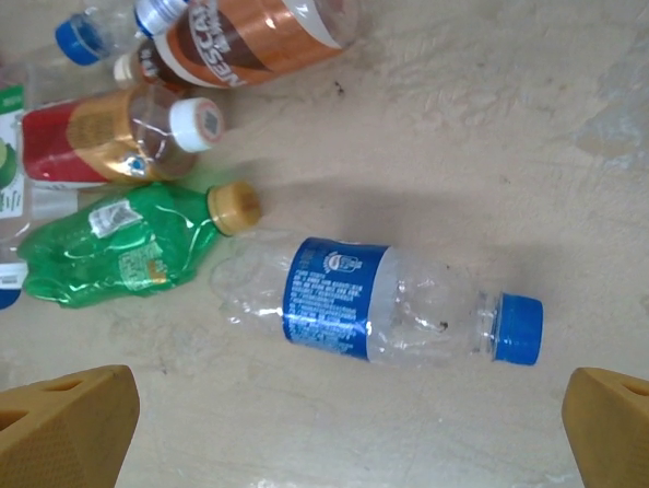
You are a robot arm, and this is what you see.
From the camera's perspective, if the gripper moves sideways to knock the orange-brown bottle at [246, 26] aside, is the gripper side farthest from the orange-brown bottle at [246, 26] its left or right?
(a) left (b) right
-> b
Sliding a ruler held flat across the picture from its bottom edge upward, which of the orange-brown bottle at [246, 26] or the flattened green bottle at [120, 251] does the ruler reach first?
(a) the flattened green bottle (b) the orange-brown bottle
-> a
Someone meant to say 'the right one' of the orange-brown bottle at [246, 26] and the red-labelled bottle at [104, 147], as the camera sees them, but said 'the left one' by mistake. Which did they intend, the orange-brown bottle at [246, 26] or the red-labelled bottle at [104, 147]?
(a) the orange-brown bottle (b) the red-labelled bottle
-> a
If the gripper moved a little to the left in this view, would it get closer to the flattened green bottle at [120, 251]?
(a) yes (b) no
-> a
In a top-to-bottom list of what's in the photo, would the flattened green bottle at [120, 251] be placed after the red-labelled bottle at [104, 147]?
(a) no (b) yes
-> b
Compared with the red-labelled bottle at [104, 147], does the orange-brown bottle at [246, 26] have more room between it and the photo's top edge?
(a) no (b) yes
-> a
